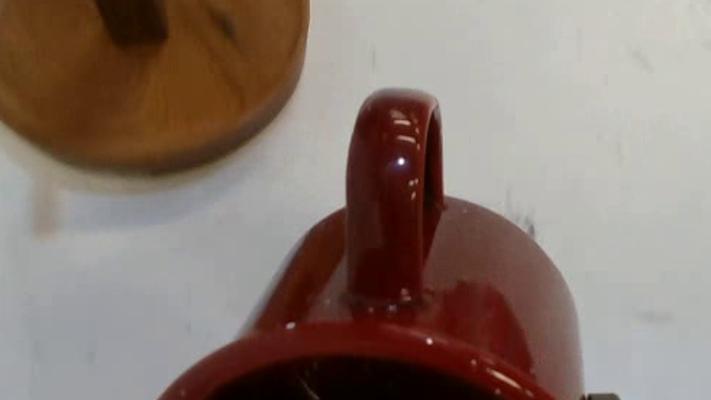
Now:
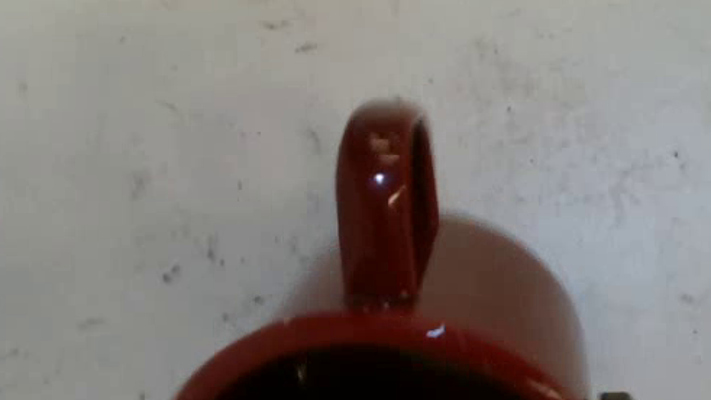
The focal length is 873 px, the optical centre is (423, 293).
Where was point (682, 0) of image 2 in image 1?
[674, 381]
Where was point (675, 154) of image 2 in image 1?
out of view
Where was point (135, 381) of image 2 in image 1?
out of view
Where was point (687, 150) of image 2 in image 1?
out of view
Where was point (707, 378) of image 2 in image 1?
out of view
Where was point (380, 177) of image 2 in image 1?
moved
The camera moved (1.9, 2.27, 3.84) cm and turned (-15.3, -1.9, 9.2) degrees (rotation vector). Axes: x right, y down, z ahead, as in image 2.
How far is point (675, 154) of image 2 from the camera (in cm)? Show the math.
Match in image 1: out of view, so can't triangulate
Estimated depth ≈ 27.1 cm
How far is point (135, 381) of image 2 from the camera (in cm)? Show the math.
Match in image 1: out of view, so can't triangulate
Estimated depth ≈ 28.0 cm
